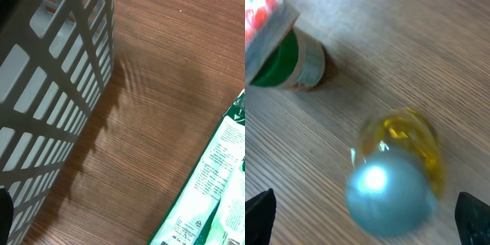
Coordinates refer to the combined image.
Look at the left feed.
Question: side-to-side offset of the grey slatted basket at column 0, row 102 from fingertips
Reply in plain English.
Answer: Laterally, the grey slatted basket at column 0, row 102 lies away from the gripper tips by 72mm left.

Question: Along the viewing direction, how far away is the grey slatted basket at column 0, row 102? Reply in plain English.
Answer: The depth at the grey slatted basket at column 0, row 102 is 116mm.

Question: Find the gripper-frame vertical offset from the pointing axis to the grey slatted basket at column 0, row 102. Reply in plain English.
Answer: Viewed through the wrist-mounted camera, the grey slatted basket at column 0, row 102 is displaced vertically from the gripper's boresight by 31mm up.

